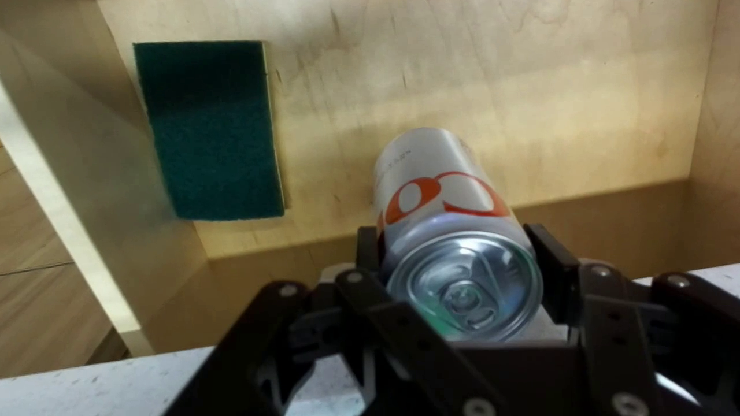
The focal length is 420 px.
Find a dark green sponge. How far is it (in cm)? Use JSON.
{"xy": [201, 77], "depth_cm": 25.1}
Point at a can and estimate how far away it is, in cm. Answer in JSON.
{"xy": [458, 267], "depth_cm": 14.4}
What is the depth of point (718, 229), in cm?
26.3
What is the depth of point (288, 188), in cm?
29.2
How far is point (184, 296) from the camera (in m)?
0.275
